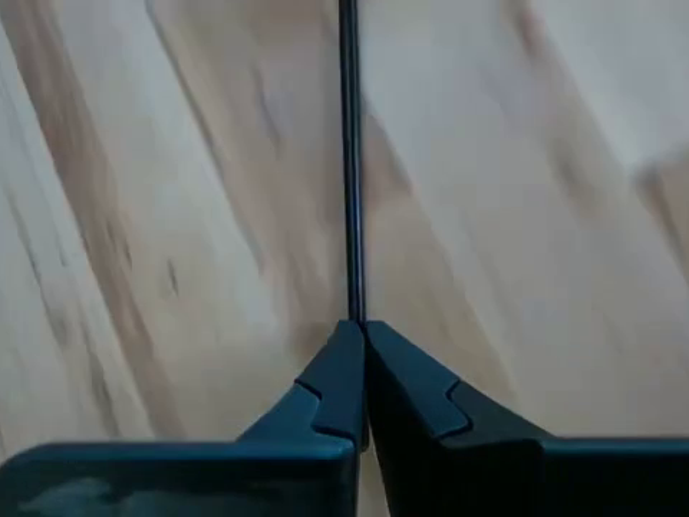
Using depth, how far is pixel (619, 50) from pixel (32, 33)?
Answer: 0.143 m
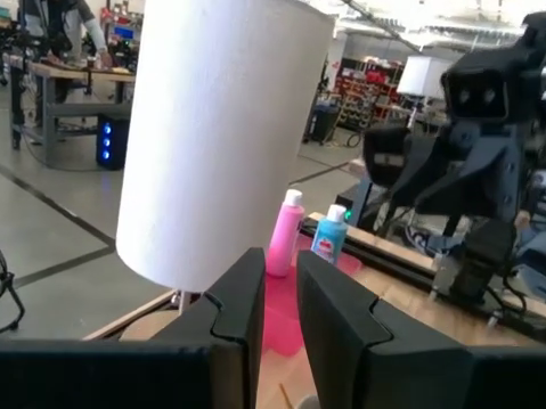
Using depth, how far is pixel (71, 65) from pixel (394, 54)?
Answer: 4.376 m
